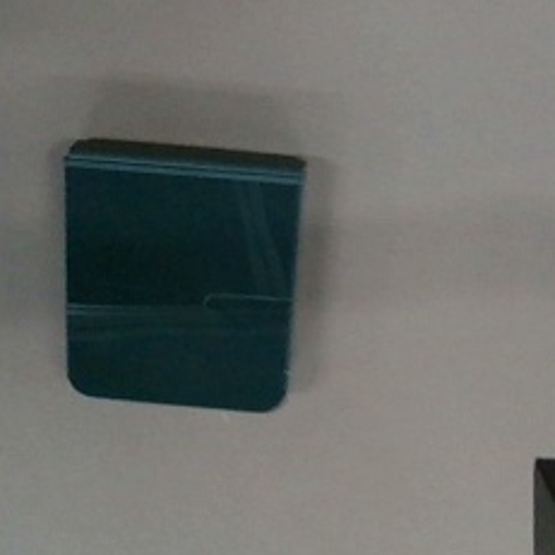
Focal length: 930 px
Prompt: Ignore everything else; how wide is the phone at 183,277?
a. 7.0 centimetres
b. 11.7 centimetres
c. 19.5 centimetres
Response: a. 7.0 centimetres

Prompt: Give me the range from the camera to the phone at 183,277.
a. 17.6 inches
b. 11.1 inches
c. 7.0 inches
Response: b. 11.1 inches

